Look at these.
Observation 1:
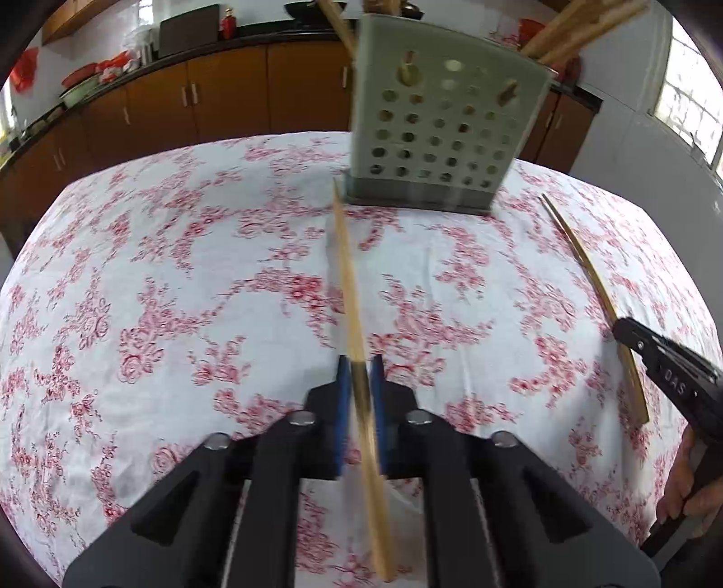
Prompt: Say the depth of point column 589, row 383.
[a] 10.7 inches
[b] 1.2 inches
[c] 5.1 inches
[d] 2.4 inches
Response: c

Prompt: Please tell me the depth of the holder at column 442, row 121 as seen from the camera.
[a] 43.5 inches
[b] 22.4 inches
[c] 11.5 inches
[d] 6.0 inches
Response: d

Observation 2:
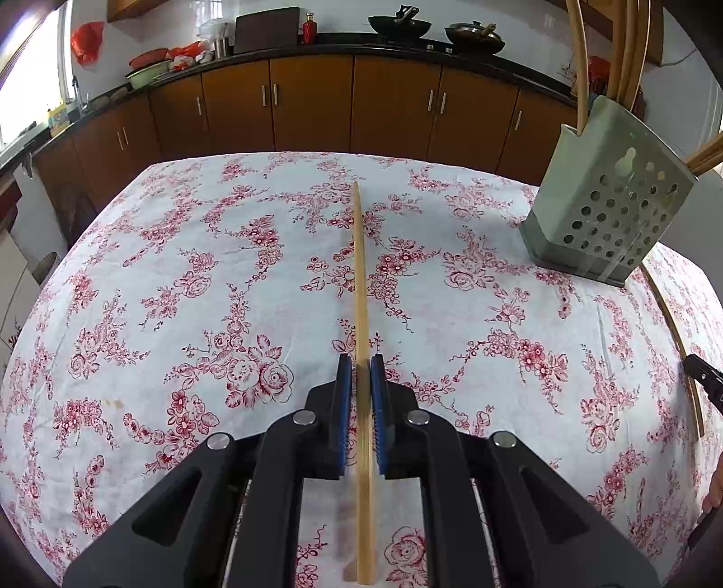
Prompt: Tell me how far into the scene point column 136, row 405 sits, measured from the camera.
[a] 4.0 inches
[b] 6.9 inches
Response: a

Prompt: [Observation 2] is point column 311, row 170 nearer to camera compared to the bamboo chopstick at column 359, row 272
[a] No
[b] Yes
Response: a

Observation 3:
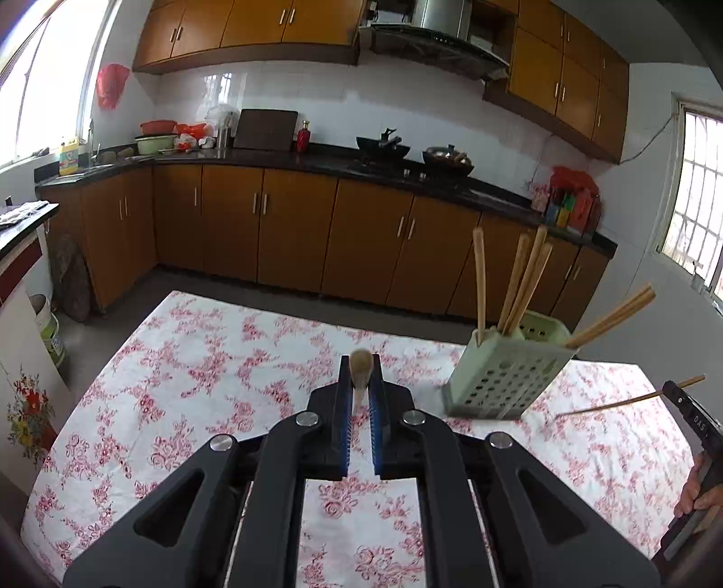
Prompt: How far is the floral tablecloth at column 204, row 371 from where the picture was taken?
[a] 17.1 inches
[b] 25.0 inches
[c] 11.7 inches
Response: c

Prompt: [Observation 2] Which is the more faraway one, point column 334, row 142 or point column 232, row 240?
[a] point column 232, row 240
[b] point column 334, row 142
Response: b

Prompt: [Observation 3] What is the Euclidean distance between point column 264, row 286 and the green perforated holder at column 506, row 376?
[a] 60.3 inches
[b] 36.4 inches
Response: a

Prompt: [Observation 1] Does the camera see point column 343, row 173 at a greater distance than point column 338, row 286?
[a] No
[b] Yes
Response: b

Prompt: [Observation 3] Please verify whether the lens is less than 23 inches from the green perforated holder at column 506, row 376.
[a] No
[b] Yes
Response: b

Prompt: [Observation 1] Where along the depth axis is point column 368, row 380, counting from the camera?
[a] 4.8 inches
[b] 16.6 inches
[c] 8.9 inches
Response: a

